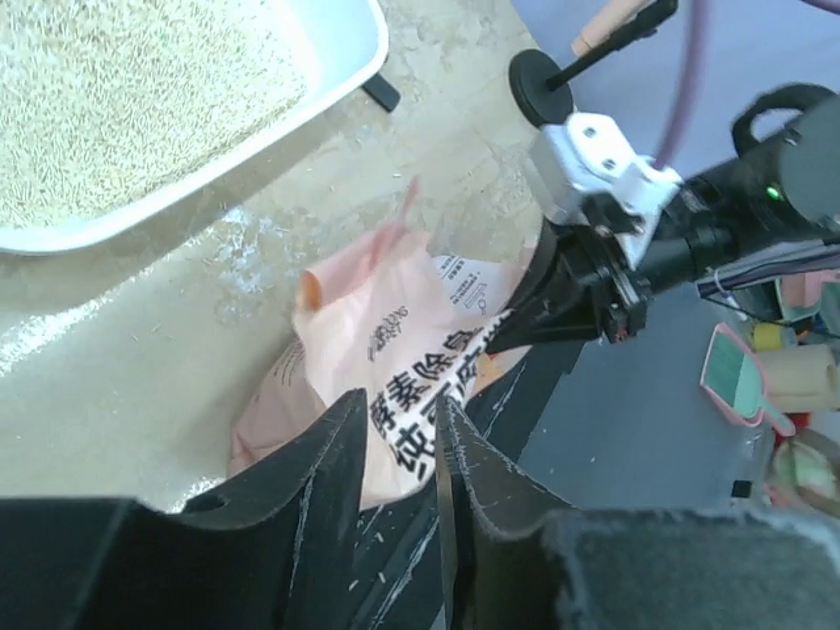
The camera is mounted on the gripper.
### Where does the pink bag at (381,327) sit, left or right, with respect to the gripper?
left

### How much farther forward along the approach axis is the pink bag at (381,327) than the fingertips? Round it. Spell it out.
ten centimetres

